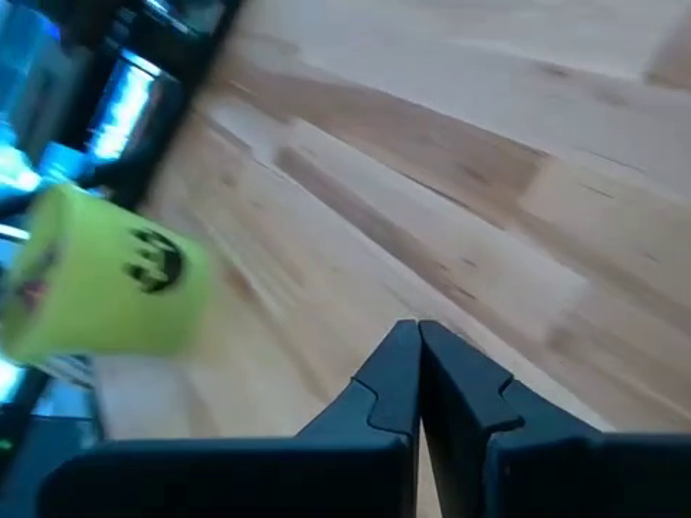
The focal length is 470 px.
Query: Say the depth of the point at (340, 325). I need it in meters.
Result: around 0.29 meters
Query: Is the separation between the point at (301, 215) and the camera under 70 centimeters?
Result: yes
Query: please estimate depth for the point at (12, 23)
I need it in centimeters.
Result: around 248 centimeters
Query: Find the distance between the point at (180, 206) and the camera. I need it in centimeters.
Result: around 51 centimeters
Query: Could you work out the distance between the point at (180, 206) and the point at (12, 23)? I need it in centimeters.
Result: around 273 centimeters
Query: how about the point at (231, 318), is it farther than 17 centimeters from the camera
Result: yes
